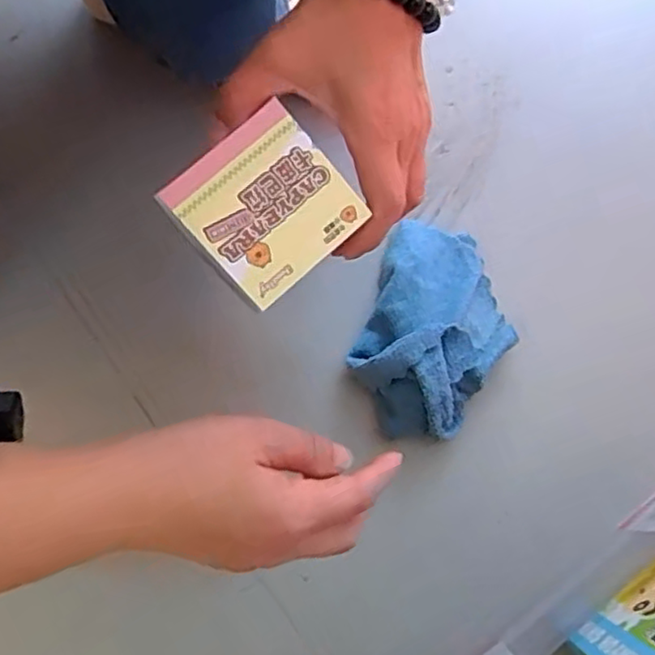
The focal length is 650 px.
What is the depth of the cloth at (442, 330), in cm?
42.8
